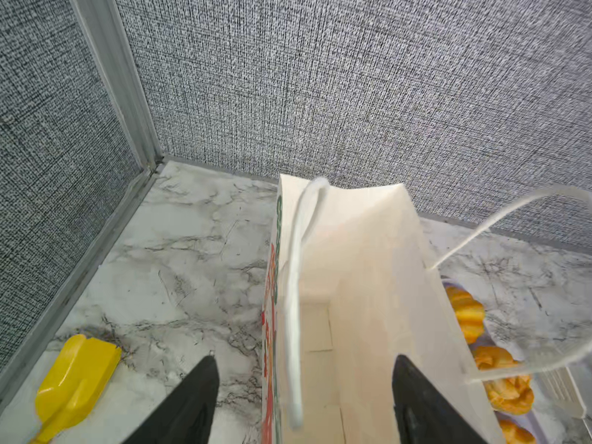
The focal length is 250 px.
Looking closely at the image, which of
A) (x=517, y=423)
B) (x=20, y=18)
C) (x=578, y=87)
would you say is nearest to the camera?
(x=20, y=18)

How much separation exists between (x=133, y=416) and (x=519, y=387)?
526 millimetres

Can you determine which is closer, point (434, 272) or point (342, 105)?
point (434, 272)

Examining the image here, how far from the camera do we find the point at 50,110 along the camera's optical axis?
0.362 meters

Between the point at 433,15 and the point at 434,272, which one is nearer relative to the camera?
the point at 434,272

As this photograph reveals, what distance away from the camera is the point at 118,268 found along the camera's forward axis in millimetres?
401

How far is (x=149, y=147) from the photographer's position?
0.539m

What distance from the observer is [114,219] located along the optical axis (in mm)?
504

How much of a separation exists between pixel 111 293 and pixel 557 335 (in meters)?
0.788

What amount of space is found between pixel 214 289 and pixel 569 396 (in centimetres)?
61.0

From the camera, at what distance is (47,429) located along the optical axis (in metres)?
0.280

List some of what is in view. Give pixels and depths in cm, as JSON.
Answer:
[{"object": "yellow plastic scoop", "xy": [75, 380], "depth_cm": 30.1}]

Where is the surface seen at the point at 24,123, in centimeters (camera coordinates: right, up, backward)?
(-34.8, 11.7, -33.2)

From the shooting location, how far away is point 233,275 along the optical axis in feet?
1.389

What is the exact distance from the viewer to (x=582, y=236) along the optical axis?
607 mm

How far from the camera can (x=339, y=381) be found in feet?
1.099

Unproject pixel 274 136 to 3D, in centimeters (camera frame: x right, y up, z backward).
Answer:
(-4.3, 16.8, -53.1)

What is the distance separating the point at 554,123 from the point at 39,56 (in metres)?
0.806
